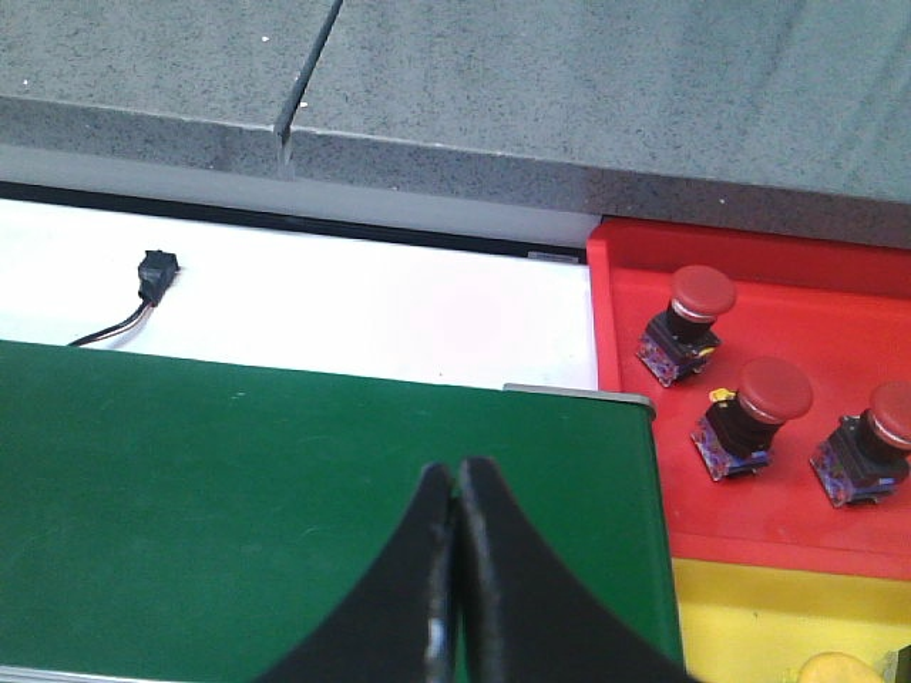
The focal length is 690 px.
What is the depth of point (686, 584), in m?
0.354
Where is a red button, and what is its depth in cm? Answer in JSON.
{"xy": [773, 392], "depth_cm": 36.0}
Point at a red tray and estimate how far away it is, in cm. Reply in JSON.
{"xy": [823, 306], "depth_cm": 51.2}
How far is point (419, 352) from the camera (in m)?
0.463
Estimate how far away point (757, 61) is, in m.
0.561
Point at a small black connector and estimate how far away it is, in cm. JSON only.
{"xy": [160, 266], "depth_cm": 47.8}
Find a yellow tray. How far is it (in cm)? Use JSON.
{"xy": [755, 622], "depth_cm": 35.7}
